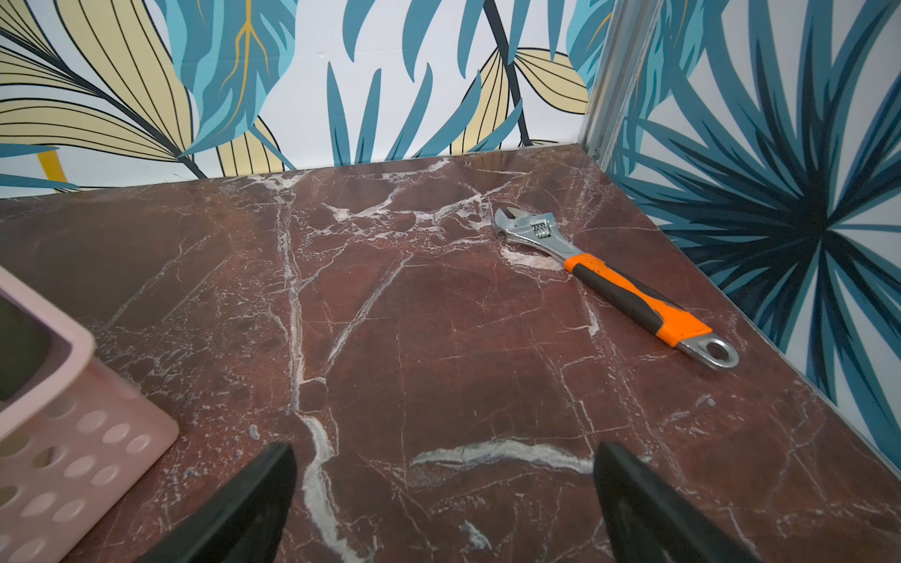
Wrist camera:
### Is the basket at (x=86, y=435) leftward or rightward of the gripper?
left

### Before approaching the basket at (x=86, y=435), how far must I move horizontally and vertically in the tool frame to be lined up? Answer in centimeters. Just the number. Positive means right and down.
(-15.5, 3.0)

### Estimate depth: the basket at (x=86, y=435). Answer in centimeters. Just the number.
13.6

